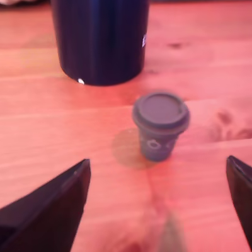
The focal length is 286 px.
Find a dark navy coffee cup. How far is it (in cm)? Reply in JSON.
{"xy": [100, 18], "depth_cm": 20.7}
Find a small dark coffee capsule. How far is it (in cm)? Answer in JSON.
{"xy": [160, 125], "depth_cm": 16.5}
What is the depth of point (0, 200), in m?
0.167
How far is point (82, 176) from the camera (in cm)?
12.0
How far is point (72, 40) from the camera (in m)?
0.226
